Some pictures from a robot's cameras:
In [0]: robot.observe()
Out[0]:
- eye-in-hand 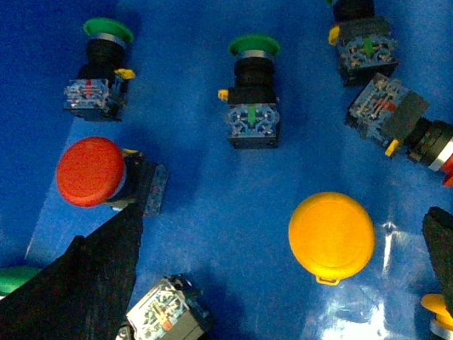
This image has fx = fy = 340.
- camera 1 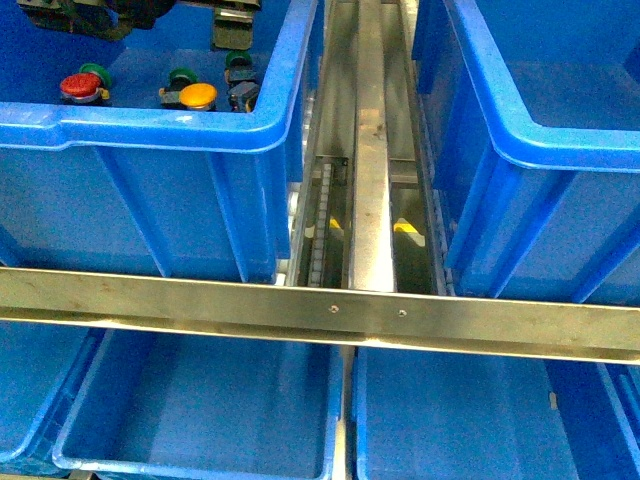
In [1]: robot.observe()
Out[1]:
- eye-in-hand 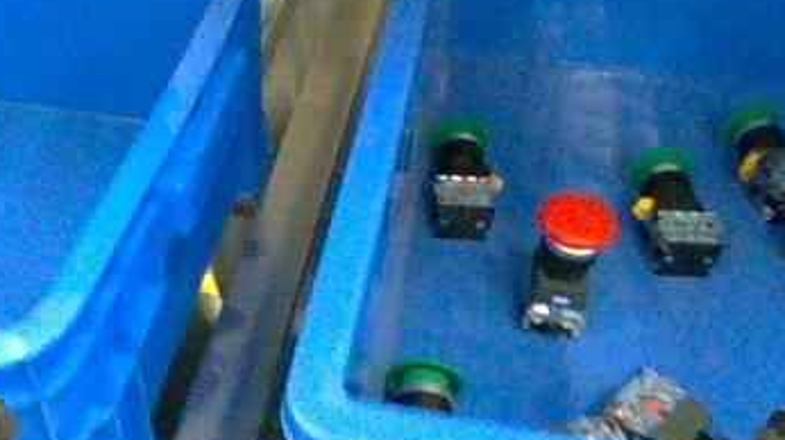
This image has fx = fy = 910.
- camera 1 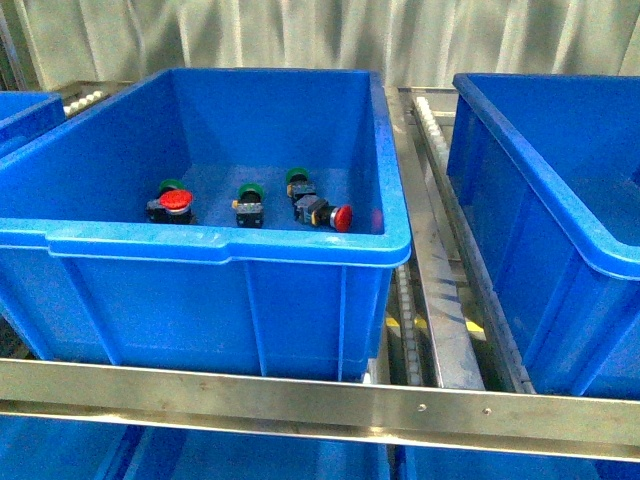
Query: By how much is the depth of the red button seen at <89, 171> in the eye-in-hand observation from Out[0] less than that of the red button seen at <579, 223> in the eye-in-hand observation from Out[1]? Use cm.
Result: 31.1cm.
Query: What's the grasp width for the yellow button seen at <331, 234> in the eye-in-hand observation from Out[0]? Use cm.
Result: 3.6cm.
